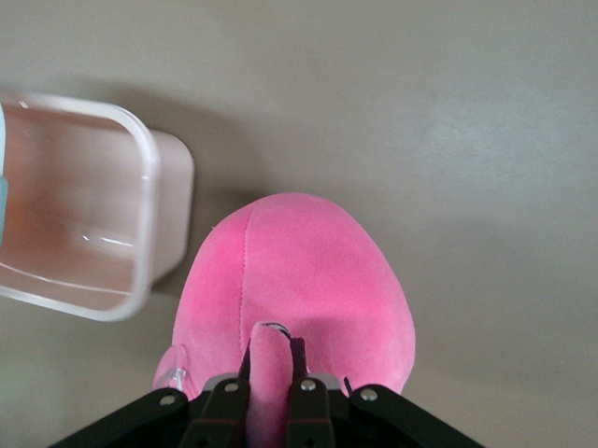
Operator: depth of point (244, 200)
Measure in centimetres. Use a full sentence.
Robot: Measured from the camera, point (244, 200) is 49.6 cm away.
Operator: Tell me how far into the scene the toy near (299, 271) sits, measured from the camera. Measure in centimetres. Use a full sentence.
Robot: Looking through the camera, the toy near (299, 271) is about 18.5 cm away.
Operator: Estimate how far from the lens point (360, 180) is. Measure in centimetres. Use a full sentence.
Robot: Point (360, 180) lies at roughly 46.1 cm from the camera.
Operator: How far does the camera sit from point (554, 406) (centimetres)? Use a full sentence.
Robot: Point (554, 406) appears at a camera distance of 46.2 cm.
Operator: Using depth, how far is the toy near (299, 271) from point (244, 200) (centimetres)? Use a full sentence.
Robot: Taking depth into account, the toy near (299, 271) and point (244, 200) are 32.5 cm apart.
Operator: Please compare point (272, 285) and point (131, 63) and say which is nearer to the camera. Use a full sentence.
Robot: Of point (272, 285) and point (131, 63), the camera is closer to point (272, 285).
